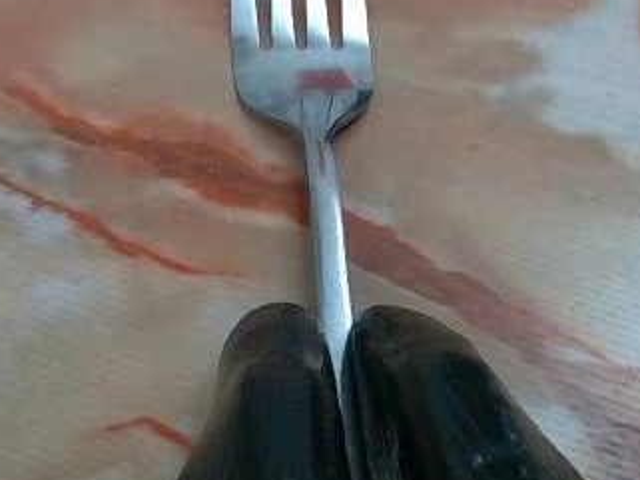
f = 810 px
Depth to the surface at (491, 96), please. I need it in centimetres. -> I'd estimate 12.6 cm.
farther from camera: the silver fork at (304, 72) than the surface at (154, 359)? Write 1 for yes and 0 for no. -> 1
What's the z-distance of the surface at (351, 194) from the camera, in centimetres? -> It's roughly 11.4 cm from the lens.
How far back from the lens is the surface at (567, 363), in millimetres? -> 102 mm or so.
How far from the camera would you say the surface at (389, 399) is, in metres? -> The camera is 0.089 m from the surface at (389, 399).
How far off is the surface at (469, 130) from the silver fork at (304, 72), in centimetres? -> They're about 2.6 cm apart.
